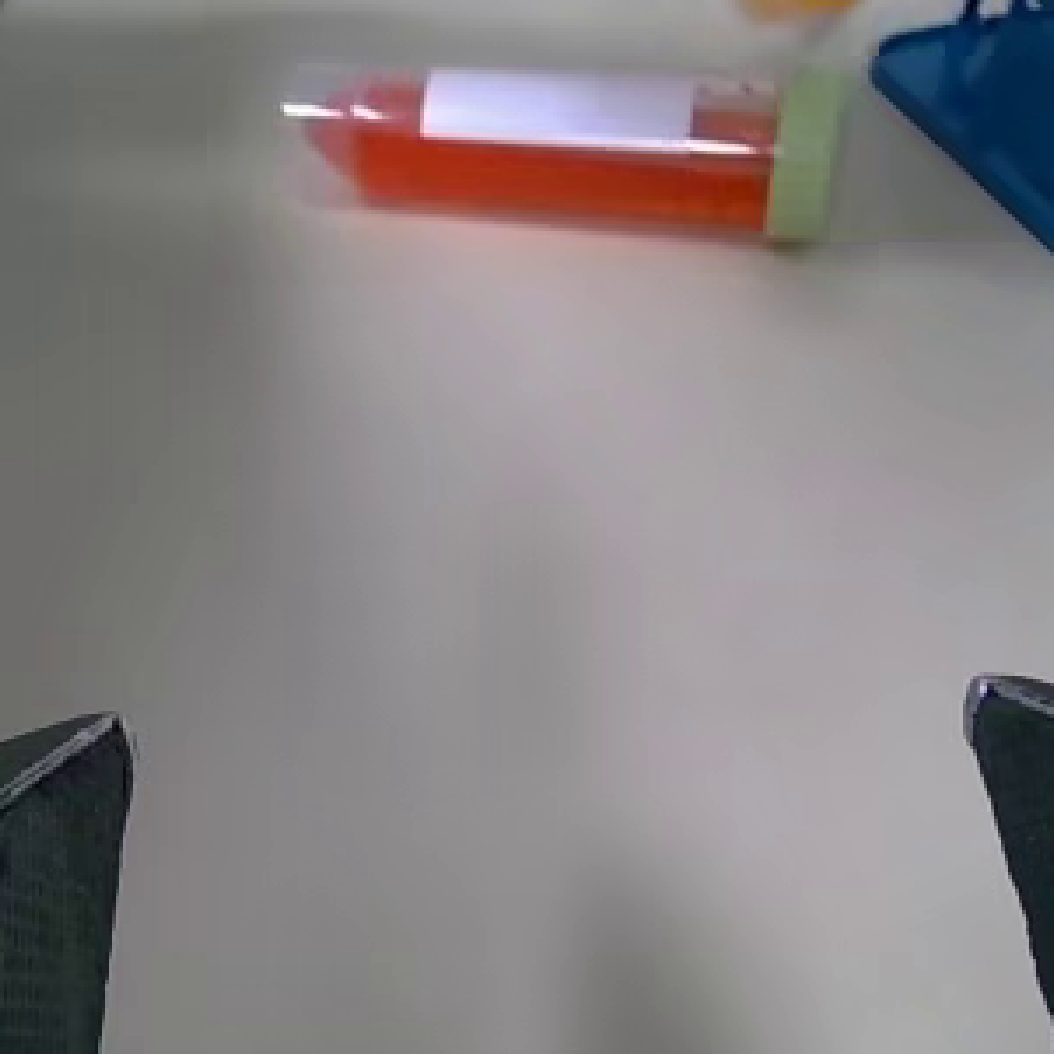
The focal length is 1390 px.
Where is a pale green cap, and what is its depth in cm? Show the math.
Pixel: (807, 145)
Opposite edges: (792, 239), (819, 70)
Size in pixels = sqrt((819 - 792)^2 + (239 - 70)^2) = 171 px
Actual size: about 3.5 cm
Distance from the camera = focal length * actual size / size in pixels = 1390 * 3.5 / 171 = 28.5 cm
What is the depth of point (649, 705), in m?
0.20
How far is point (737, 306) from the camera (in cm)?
26.9
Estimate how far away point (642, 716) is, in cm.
19.9
